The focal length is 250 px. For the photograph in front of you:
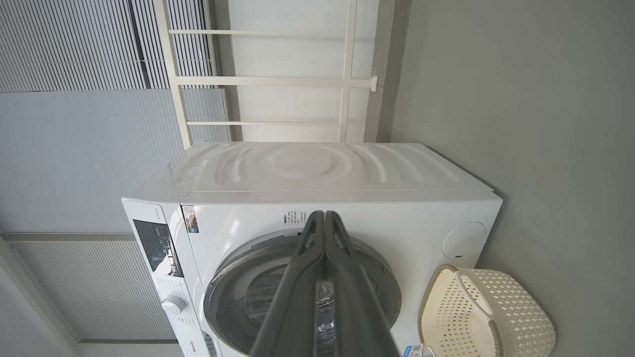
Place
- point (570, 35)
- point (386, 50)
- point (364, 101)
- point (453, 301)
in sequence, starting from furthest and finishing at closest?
point (364, 101), point (386, 50), point (453, 301), point (570, 35)

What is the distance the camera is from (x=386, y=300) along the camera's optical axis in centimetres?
53.8

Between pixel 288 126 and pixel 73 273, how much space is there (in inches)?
77.07

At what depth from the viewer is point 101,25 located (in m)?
1.07

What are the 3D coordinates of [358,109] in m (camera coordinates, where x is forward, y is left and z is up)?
(1.204, -0.206, 0.335)

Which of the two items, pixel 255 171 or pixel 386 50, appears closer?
pixel 255 171

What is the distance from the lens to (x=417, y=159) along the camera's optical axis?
64.0cm

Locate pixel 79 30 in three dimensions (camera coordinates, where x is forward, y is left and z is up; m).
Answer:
(1.077, 1.122, 0.693)

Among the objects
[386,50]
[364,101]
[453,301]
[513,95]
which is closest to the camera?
[513,95]

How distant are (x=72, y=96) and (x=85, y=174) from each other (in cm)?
45.0

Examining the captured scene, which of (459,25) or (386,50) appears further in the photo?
(386,50)

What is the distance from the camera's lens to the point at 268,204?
46.4 cm

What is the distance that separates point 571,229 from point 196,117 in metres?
1.36

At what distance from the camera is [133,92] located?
120.4 centimetres

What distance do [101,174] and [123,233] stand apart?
16.76 inches

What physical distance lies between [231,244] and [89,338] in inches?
107.00

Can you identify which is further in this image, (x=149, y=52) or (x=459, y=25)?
(x=149, y=52)

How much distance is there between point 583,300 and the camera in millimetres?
358

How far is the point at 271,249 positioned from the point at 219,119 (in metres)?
0.93

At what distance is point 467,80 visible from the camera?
2.066ft

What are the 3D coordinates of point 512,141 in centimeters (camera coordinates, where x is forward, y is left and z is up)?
(49.3, -40.6, 7.4)

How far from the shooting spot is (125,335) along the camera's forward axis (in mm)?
2005

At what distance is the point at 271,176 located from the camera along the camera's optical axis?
55.8 centimetres
